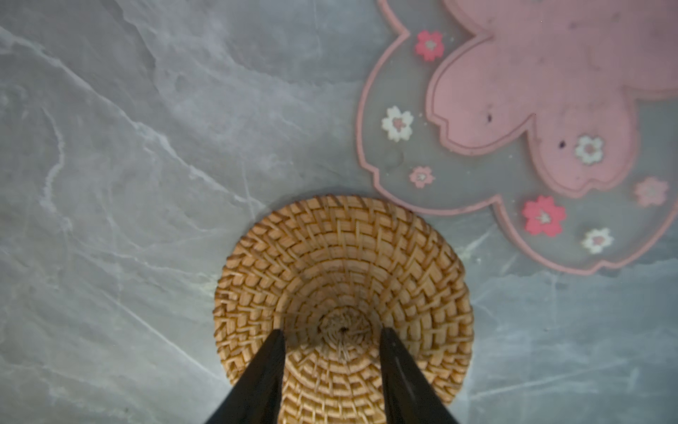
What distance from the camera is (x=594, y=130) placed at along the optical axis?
8.7 centimetres

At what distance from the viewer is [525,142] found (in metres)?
0.088

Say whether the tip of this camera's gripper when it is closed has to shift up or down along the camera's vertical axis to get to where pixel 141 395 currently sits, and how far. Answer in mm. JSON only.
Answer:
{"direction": "down", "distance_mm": 35}

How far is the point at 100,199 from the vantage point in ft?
0.340

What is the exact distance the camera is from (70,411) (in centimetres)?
11.9

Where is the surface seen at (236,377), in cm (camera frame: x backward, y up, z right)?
(-10.5, -7.1, -4.2)

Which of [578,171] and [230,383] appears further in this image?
[230,383]

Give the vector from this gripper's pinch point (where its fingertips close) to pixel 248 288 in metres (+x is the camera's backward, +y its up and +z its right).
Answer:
(-0.004, 0.018, -0.033)

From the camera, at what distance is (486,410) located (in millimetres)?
104

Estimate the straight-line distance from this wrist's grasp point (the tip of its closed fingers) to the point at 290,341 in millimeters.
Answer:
16

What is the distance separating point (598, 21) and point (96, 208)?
20.6cm

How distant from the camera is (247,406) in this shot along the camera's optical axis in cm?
6.0

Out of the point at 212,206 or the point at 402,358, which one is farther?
the point at 212,206

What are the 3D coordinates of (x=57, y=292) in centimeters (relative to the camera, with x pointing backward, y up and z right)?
(-11.1, -3.8, -12.8)

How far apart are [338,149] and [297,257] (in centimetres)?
4.3

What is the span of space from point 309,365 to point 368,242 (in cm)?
5.4

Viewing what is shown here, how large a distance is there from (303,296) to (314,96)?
0.244 ft

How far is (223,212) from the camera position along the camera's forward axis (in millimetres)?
100

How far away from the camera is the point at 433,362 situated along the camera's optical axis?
0.090 m

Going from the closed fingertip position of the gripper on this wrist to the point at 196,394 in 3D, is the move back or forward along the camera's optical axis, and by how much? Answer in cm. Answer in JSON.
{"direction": "forward", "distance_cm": 1.8}

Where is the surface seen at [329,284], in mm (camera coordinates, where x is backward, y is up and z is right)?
(-96, -30, 0)

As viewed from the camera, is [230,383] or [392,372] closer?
[392,372]

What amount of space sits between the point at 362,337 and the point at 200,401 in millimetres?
86

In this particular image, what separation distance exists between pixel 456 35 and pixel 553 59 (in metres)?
0.035

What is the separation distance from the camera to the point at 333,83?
9.1 centimetres
